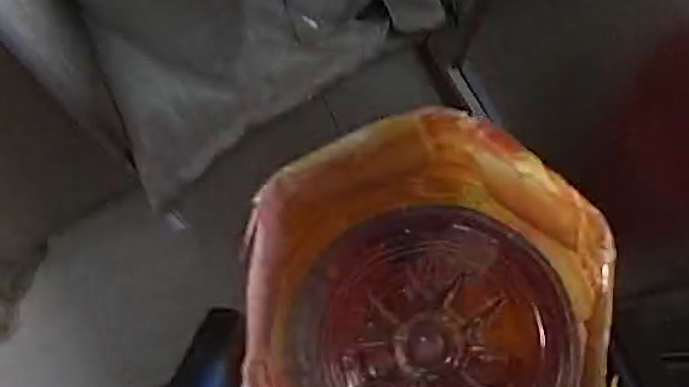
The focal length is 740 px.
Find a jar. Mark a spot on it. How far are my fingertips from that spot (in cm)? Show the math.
Where the fingertips would meet: pixel (415, 323), depth ≈ 13.1 cm
Jar: pixel (430, 318), depth ≈ 8.9 cm
Ahead = object depth − fingertip depth = 8.9 − 13.1 = -4.2 cm
Right of the fingertips ≈ 0.2 cm
Down from the fingertips ≈ -1.2 cm
Distance = √(ahead² + right² + down²) = √((-4.2)² + 0.2² + (-1.2)²) = 4.4 cm
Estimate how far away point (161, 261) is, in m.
0.80
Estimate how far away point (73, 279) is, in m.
0.78
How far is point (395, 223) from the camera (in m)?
0.09
